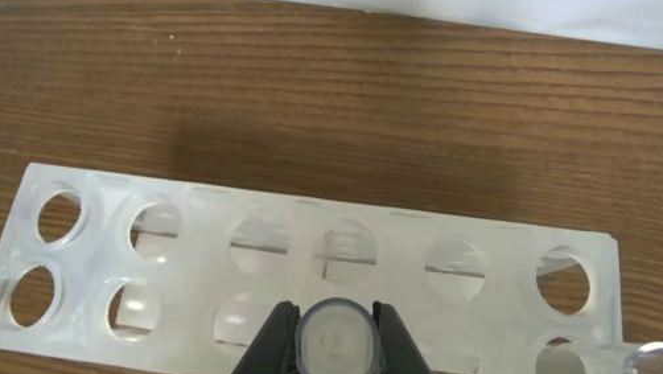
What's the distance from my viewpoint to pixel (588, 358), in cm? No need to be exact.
11 cm
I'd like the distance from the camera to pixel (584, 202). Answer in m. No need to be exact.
0.22 m
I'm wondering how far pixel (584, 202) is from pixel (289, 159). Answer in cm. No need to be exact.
16 cm
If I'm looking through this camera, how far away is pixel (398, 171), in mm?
227 mm
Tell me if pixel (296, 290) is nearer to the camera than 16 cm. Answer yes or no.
yes
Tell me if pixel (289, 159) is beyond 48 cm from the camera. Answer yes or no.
no
